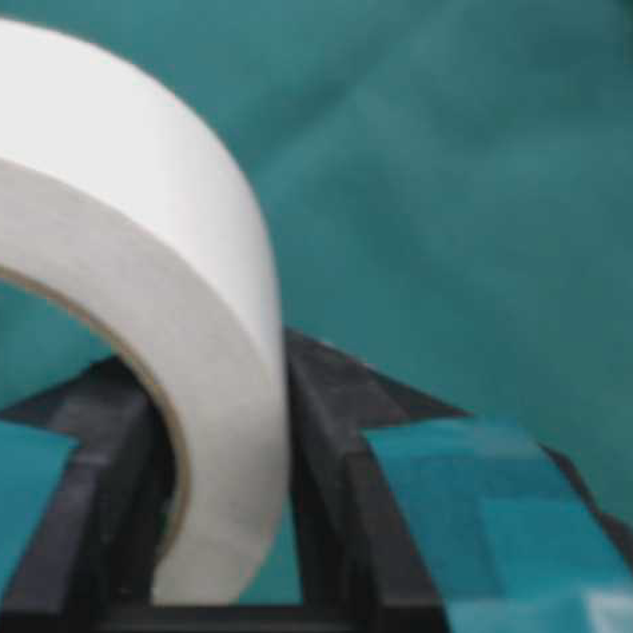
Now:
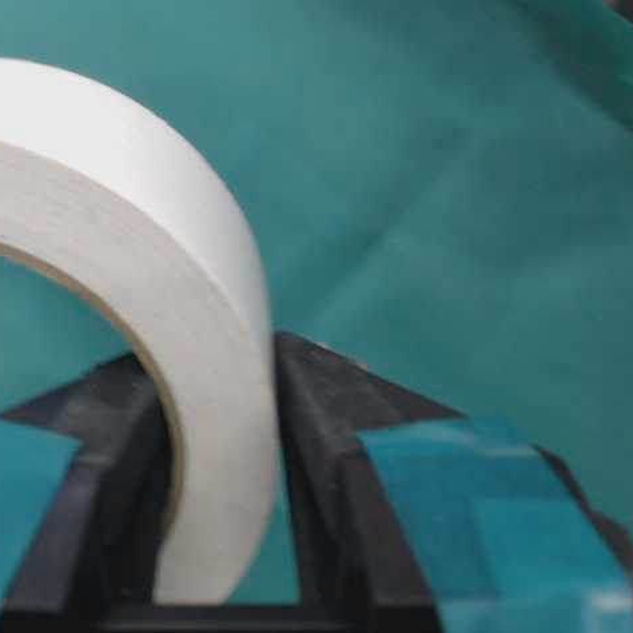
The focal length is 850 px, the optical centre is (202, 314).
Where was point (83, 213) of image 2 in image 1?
moved
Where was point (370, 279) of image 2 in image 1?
[335, 154]
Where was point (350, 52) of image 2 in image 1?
out of view
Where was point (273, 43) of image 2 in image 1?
out of view
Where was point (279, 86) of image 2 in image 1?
out of view
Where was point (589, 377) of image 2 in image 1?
[544, 286]
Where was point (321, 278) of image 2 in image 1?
[282, 145]
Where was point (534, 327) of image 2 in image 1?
[498, 228]
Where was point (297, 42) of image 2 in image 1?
out of view
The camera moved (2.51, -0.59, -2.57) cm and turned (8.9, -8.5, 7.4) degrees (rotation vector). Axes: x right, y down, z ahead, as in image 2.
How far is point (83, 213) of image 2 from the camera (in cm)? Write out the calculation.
Same point in image 1: it moved, so can't triangulate
Depth by eye ≈ 10.5 cm
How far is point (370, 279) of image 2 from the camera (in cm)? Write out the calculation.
Same point in image 1: (335, 154)
Lens distortion: small
With the camera's turn undone = (335, 154) rotated by (-8.9, 8.5, -7.4) degrees = (450, 261)
Parallax in x = 450 - 370 = 80 px
Pixels from centre = 450 - 202 = 248 px
Depth = (focal length * move right - pixels from centre * move ahead) / parallax = (850 * 2.51 - 248 * (-2.57)) / 80 = (2133.5 - (-637.36)) / 80 = 2770.86 / 80 = 34.6 cm
